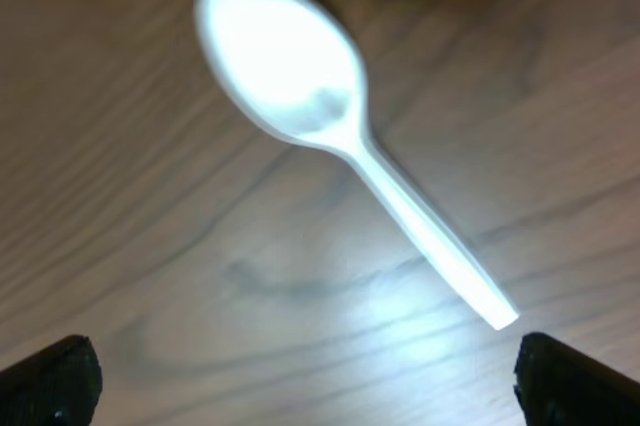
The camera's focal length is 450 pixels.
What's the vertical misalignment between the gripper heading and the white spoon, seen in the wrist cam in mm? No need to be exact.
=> Jog 56 mm up.
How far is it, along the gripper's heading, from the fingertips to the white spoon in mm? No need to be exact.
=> Something like 79 mm.
